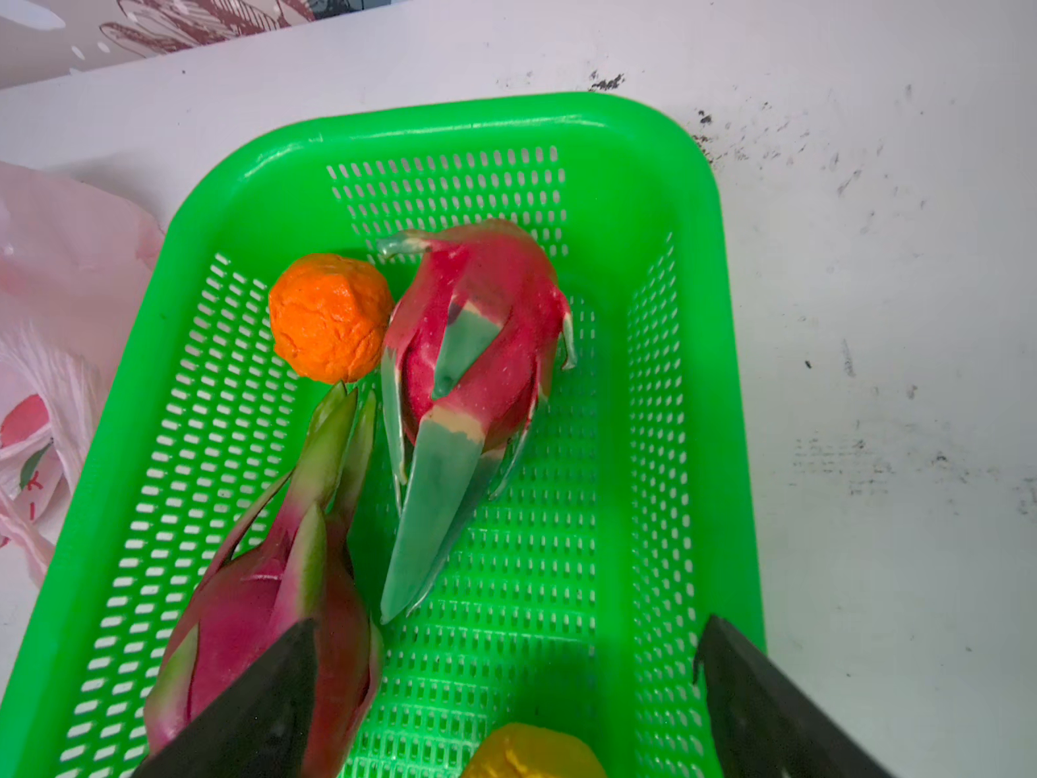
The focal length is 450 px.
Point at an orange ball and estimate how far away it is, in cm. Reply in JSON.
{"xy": [329, 315], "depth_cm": 23.4}
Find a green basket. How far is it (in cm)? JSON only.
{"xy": [463, 113], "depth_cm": 22.5}
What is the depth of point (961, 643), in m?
0.202
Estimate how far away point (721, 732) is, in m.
0.086
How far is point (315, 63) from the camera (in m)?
0.410
